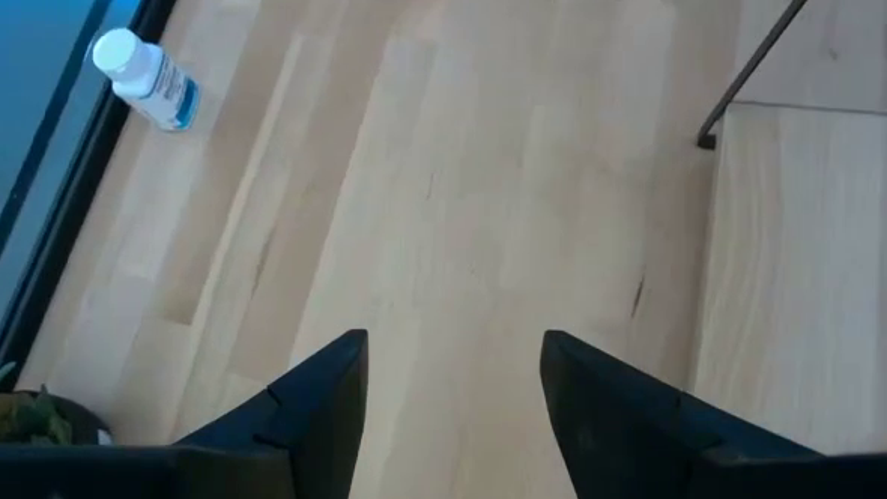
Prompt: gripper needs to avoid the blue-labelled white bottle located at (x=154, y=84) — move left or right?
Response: right

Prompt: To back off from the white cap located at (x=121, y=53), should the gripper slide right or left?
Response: right

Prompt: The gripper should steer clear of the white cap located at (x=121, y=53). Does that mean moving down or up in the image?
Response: down

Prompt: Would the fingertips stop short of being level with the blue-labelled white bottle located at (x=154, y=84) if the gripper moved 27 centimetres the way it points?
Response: yes

